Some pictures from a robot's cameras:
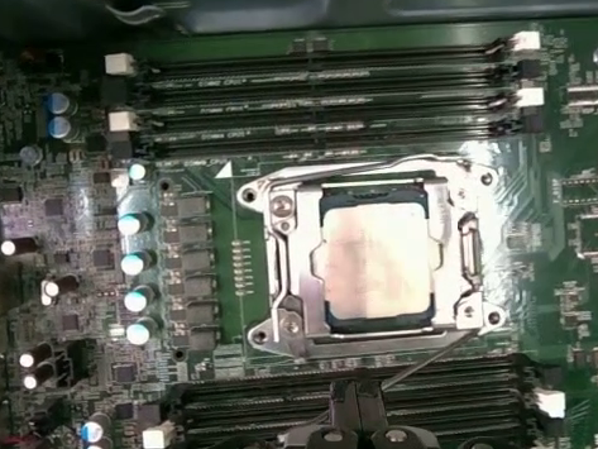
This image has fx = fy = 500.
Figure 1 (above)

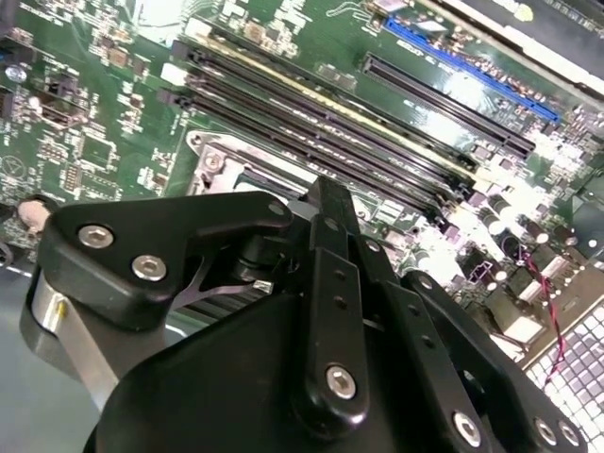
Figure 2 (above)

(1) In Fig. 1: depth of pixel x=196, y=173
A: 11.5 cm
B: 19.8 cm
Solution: B: 19.8 cm
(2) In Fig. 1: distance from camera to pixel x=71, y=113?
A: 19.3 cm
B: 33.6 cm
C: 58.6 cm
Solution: A: 19.3 cm
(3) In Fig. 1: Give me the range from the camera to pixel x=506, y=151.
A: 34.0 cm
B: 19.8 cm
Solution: B: 19.8 cm
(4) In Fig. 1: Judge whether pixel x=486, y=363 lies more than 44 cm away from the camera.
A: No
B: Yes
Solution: A: No
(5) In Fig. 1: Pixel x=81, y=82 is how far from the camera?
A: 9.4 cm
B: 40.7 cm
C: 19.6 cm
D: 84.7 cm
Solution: C: 19.6 cm
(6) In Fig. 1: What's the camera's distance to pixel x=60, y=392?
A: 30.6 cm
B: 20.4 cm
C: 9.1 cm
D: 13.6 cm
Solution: B: 20.4 cm
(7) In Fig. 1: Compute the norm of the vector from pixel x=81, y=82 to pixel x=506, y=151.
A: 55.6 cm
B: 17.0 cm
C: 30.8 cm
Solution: B: 17.0 cm
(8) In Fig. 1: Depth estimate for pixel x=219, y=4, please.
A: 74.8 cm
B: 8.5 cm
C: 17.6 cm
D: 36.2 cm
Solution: C: 17.6 cm
